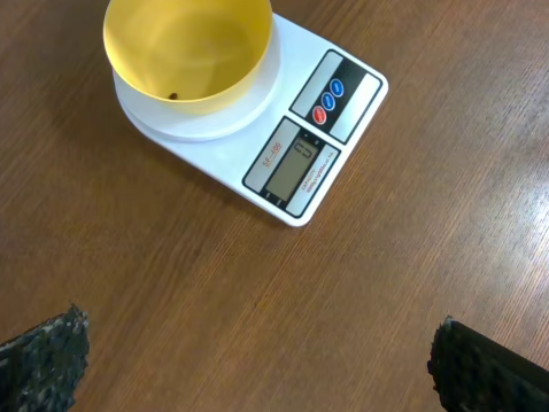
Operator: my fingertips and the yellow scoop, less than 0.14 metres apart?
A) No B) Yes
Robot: A)
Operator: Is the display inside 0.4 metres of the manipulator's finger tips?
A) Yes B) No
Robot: A)
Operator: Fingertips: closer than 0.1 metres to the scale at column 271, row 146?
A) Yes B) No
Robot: B)
